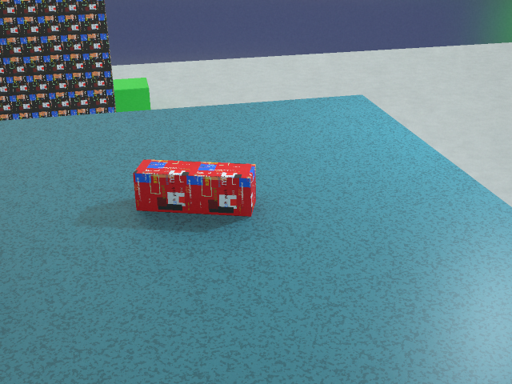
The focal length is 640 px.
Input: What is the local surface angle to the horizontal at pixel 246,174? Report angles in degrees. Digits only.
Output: 1
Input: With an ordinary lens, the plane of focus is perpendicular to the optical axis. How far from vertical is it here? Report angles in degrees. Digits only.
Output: 25
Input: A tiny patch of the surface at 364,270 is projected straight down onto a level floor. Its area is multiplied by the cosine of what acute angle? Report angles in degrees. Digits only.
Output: 0
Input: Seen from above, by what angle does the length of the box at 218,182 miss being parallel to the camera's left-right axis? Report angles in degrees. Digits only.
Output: 7
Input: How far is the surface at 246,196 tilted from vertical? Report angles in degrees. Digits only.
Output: 0
